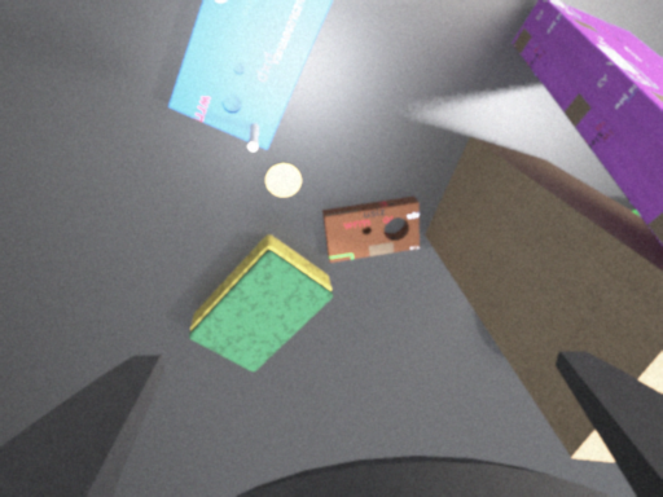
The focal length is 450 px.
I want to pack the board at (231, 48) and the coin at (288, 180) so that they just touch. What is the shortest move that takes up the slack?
Approx. 14 mm.
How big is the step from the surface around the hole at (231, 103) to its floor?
Approx. 5 mm.
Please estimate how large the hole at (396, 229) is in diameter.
Approx. 17 mm.
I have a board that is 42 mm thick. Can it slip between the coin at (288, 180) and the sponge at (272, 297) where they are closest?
Nope.
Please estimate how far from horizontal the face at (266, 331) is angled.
Approx. 0 degrees.
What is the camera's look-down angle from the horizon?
Approx. 59 degrees.
